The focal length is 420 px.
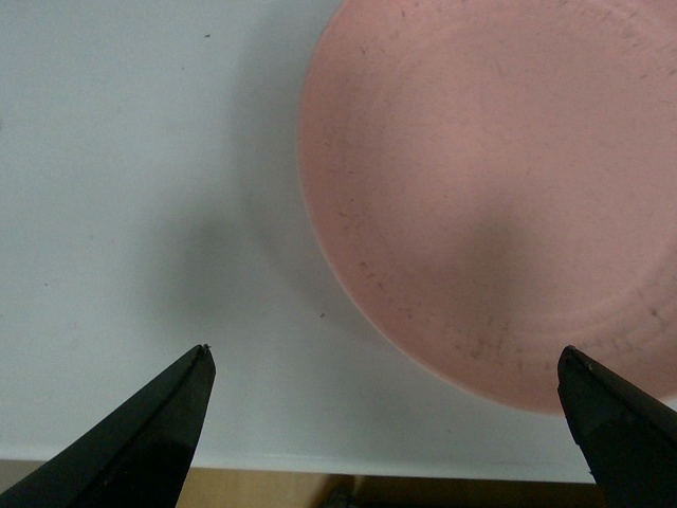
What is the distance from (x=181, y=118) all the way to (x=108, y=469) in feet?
0.580

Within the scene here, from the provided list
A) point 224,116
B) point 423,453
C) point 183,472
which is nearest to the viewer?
point 183,472

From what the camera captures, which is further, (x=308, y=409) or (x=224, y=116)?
(x=224, y=116)

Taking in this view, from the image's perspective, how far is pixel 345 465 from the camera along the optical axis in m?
0.179

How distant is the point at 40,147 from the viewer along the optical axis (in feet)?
0.652

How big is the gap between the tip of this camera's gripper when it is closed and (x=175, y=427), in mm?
47

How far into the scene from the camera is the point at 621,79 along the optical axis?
0.211 m

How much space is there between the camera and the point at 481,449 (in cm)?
18.1

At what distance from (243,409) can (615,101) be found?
231 mm

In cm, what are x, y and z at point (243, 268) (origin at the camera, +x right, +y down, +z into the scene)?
(-4.3, 0.4, 19.2)

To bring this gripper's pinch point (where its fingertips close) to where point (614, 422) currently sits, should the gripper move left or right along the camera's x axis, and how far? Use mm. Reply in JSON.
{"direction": "right", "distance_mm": 45}

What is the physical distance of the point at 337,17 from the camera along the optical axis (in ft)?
0.637

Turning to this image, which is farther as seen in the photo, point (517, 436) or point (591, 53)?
point (591, 53)

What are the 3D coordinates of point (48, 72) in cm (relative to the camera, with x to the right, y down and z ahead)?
(-14.3, -9.2, 20.5)

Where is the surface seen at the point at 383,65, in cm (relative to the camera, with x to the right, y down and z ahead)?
(2.2, -9.4, 20.4)

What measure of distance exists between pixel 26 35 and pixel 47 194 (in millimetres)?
84

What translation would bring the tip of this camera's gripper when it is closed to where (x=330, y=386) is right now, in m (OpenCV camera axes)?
(-0.012, 0.034, 0.082)

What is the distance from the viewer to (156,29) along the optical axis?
21.1 cm

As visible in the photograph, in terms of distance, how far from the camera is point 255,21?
8.33 inches

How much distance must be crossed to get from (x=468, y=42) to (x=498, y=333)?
0.472 feet

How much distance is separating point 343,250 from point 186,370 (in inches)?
4.13

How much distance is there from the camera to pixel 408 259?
0.191 m

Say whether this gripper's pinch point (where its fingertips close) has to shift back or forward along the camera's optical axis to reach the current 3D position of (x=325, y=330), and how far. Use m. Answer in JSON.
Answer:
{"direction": "forward", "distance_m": 0.086}

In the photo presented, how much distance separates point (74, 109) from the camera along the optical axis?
20.2 centimetres

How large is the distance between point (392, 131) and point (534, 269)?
92mm

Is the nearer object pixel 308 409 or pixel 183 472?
pixel 183 472

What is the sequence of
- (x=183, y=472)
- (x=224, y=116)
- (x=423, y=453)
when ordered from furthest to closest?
1. (x=224, y=116)
2. (x=423, y=453)
3. (x=183, y=472)
